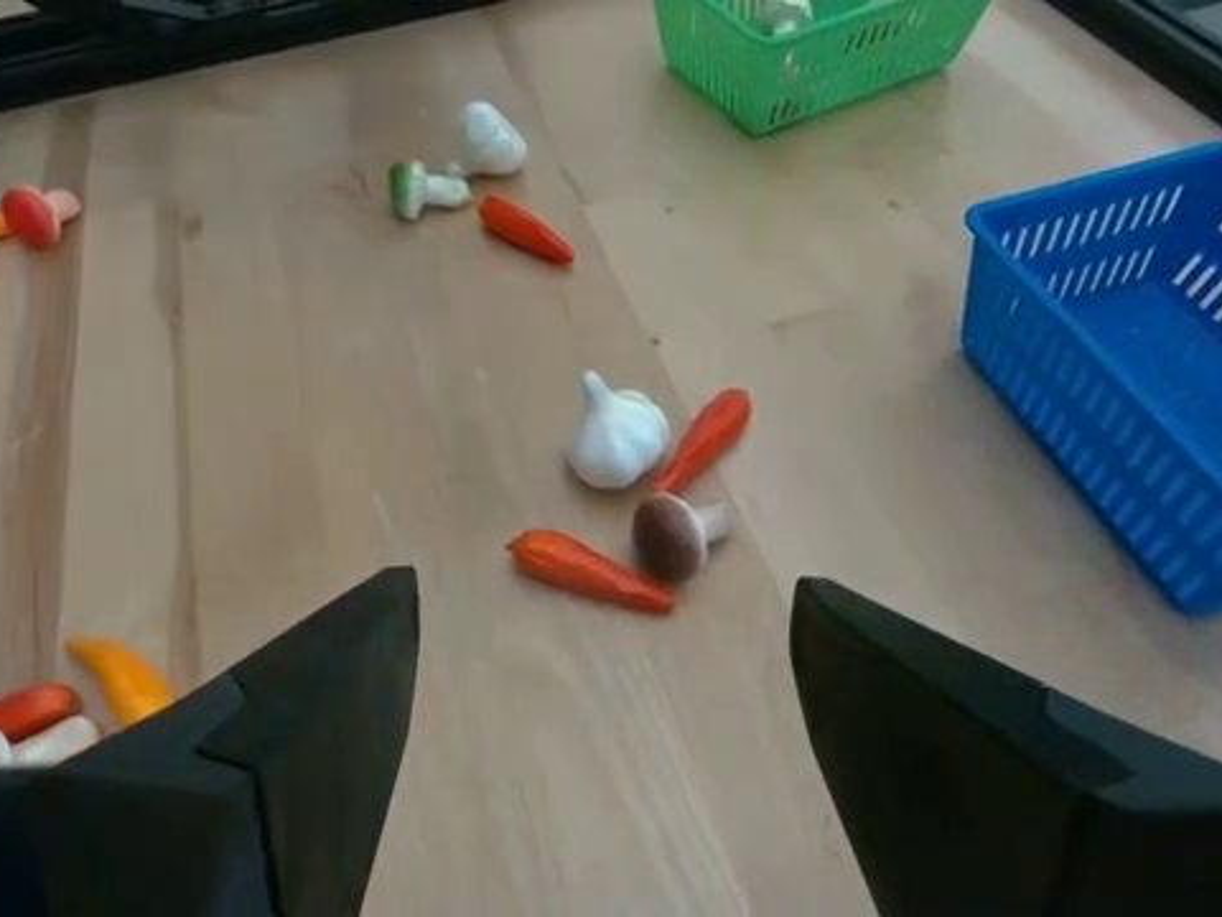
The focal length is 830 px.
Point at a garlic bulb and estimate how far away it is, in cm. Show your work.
Pixel: (614, 434)
Edge pixels: (611, 490), (630, 388)
Span in pixels = √((630 − 611)² + (490 − 388)²) = 104 px
Physical span ≈ 3.6 cm
Distance = focal length × physical span / span in pixels = 830 × 3.6 / 104 = 28.7 cm
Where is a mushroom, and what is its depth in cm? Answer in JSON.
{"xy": [673, 531], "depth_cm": 26.0}
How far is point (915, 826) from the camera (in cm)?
7.8
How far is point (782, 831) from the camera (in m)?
0.225
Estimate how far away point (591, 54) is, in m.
0.466
